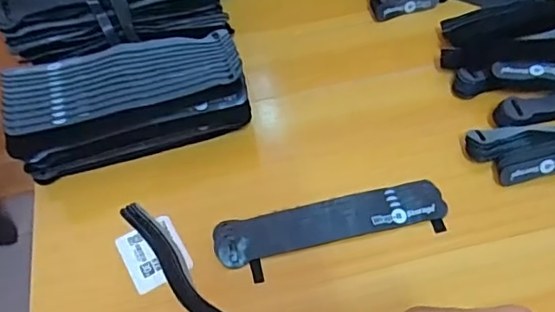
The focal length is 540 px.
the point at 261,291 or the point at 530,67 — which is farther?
the point at 530,67

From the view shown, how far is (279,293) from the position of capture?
0.441 metres

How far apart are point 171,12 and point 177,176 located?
167mm

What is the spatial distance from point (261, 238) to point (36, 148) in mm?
210

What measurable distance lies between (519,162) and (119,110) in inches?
14.12

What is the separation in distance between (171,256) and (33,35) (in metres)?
0.331

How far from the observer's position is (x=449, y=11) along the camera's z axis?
0.627m

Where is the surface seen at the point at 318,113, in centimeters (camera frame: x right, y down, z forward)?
(4.5, -4.6, 58.8)

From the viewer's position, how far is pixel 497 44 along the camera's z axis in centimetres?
51.7

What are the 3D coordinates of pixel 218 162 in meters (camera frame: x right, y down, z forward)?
(-0.061, 0.008, 0.569)

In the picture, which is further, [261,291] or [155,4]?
[155,4]

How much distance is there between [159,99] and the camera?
49.1 centimetres

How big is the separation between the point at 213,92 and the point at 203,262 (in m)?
0.150

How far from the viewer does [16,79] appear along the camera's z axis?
0.493m

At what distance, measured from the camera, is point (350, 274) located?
0.447 m

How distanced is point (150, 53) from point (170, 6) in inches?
3.05

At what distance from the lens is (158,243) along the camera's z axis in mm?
332

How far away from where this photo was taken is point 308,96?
0.592m

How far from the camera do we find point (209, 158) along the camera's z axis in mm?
568

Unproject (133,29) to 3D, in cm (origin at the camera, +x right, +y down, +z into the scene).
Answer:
(-14.2, -12.6, 55.8)

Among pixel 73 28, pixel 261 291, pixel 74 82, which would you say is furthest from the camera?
pixel 73 28

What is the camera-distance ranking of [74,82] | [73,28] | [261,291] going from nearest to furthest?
[261,291] → [74,82] → [73,28]

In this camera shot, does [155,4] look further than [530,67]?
Yes
